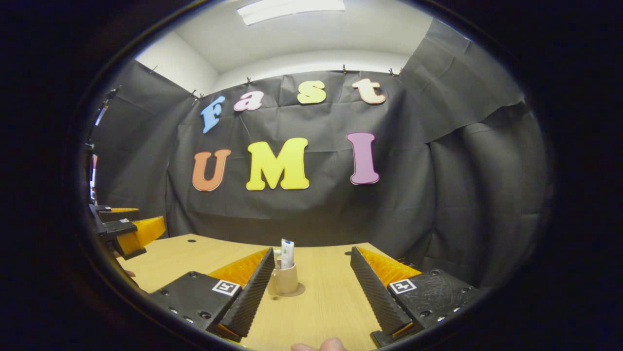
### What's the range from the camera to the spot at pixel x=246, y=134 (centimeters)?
About 95.5 cm from the camera.

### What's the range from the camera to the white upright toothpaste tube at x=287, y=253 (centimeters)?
About 34.5 cm from the camera.

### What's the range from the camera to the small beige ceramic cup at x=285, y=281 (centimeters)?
About 31.4 cm from the camera.

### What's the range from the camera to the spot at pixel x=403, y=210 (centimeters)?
About 71.2 cm from the camera.

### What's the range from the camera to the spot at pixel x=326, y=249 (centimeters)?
About 72.1 cm from the camera.

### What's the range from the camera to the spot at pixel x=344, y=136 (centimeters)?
About 85.4 cm from the camera.

